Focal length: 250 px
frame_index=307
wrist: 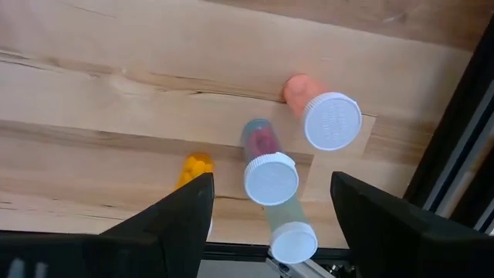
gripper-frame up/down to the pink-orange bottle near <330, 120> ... up: 25 mm
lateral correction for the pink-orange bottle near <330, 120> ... right
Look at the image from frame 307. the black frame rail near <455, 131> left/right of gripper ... right
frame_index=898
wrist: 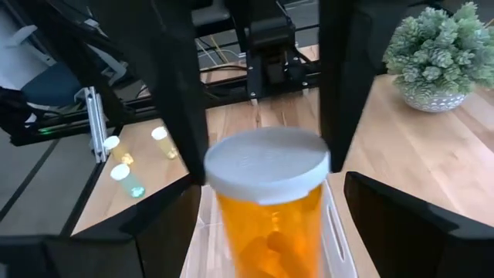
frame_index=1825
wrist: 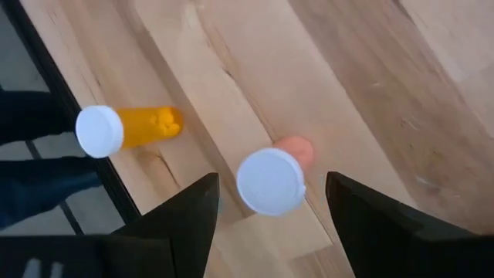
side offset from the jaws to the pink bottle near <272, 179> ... left: 3 mm
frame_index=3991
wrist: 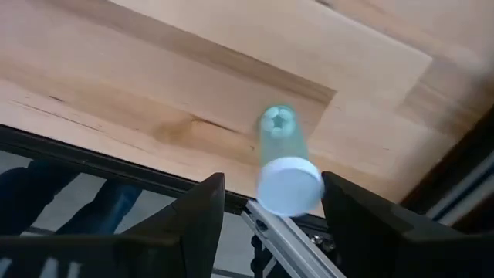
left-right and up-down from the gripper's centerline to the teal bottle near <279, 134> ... right: 3 mm; up: 13 mm
